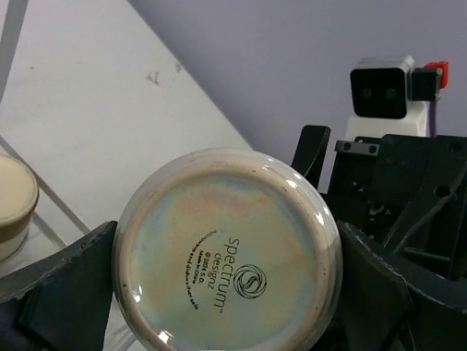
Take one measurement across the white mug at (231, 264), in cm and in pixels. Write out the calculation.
Actual size: about 8.1 cm
Endpoints: (113, 283), (339, 247)
Apparent size = sqrt((339 - 113)^2 + (283 - 247)^2) = 229 px
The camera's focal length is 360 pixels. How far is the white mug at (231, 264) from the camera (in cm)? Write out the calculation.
Depth = focal length * actual size / apparent size = 360 * 8.1 / 229 = 12.7 cm
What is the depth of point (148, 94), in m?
0.620
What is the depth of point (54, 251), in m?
0.403
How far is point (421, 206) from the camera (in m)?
0.208
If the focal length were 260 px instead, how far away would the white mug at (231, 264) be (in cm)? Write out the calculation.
Depth = focal length * actual size / apparent size = 260 * 8.1 / 229 = 9.2 cm
